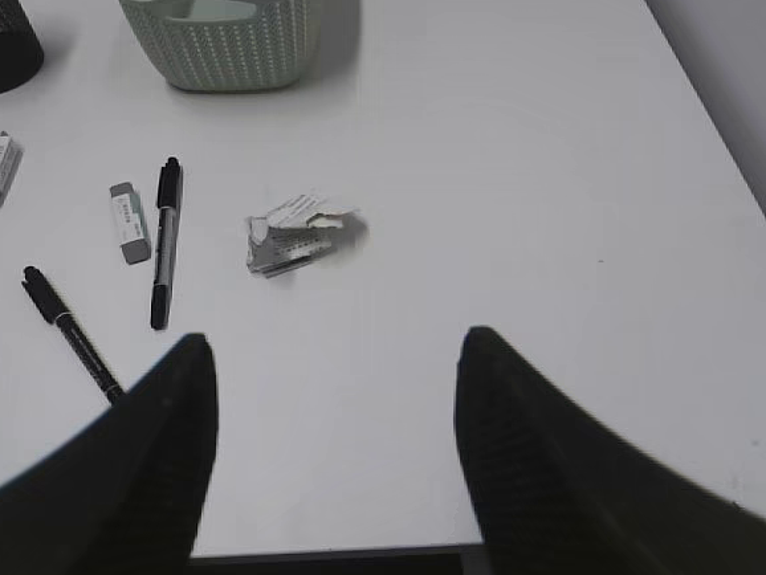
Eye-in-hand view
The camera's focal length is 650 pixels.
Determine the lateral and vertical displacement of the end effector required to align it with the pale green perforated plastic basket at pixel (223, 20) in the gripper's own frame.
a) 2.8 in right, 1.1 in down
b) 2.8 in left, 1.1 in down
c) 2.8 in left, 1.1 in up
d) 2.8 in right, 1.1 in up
c
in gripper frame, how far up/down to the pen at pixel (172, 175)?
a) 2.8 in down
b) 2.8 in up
a
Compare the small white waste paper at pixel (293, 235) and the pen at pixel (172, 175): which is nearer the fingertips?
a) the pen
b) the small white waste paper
b
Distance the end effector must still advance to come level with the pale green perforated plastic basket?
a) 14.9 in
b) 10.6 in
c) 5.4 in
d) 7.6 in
a
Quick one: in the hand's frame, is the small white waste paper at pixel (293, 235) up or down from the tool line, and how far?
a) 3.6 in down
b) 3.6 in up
a
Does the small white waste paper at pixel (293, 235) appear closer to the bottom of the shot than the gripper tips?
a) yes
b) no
b
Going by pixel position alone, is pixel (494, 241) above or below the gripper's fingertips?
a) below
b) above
b
